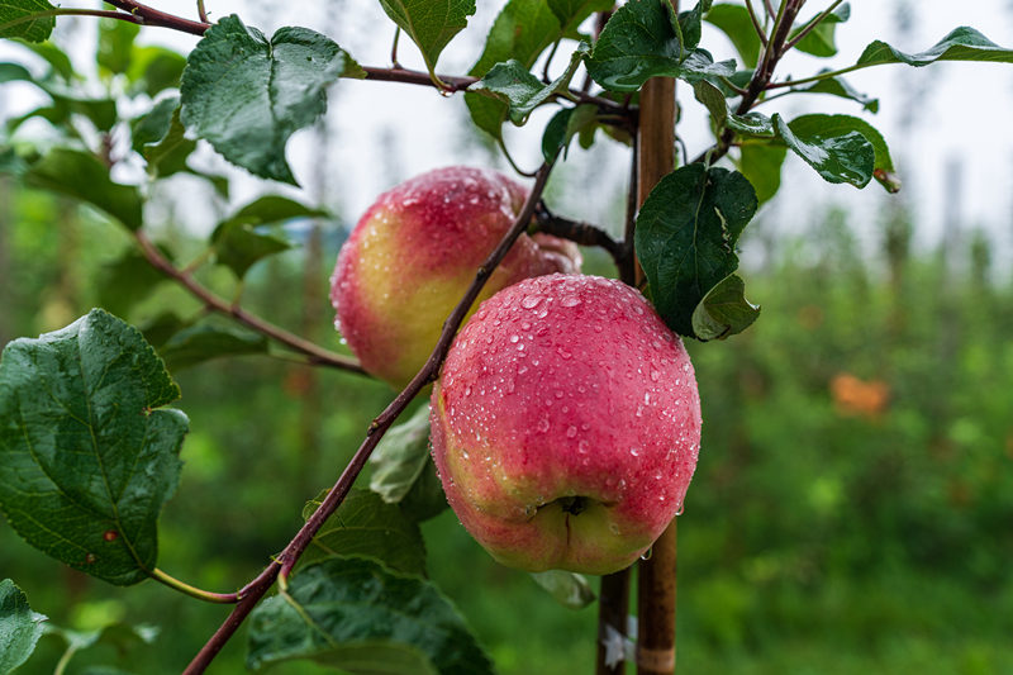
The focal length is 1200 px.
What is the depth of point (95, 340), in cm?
30.6
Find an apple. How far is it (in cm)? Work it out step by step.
Location: (565, 426)
Opposite edges: (565, 567), (567, 276)
Size in pixels = √((567 − 565)² + (567 − 276)²) = 291 px
True size ≈ 7.6 cm
Distance from the camera = focal length × true size ÷ size in pixels = 1200 × 7.6 ÷ 291 = 31.3 cm
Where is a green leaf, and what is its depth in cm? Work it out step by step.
Location: (364, 624)
Opposite edges: (255, 612), (472, 637)
Size in pixels = √((472 − 255)² + (637 − 612)²) = 218 px
True size ≈ 5.3 cm
Distance from the camera = focal length × true size ÷ size in pixels = 1200 × 5.3 ÷ 218 = 29.2 cm
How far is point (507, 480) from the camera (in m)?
0.31
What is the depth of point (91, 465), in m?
0.31
